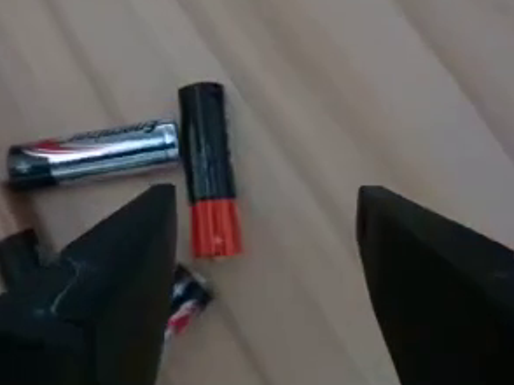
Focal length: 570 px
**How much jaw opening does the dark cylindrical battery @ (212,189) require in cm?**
1.3 cm.

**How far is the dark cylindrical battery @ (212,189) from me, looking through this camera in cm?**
15.6 cm.

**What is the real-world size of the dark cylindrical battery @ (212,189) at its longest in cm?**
4.8 cm.

